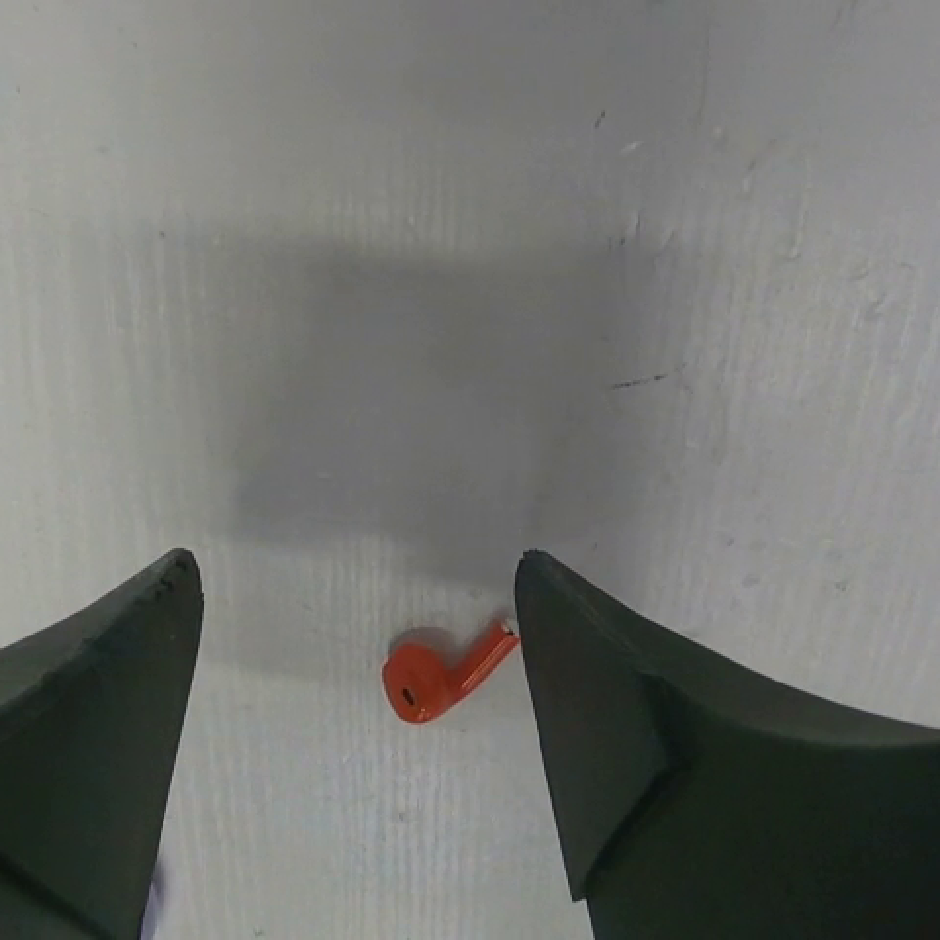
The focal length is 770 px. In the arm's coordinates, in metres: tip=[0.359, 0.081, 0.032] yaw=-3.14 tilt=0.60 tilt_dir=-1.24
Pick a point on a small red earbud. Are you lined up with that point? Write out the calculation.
Small red earbud: at (423, 686)
Going straight down, the gripper lands at: (375, 536)
Offset right in the image ≈ 0.013 m
Offset up in the image ≈ -0.031 m
Image right, in the arm's axes = (cos(yaw), sin(yaw)) = (cos(-3.14), sin(-3.14)) = (-1.000, -0.002)
Image up, in the arm's axes = (-sin(yaw), cos(yaw)) = (0.002, -1.000)
Move = offset right × image right + offset up × image up = 0.013 × (-1.000, -0.002) + (-0.031) × (0.002, -1.000) = (-0.013, 0.031) m
Goal = tip + move = (0.359, 0.081) + (-0.013, 0.031) = (0.346, 0.112) m
Length of the move = √((-0.013)² + 0.031²) = 0.034 m
Lined up (within 0.02 m)? 0.034 ≥ 0.02, so no
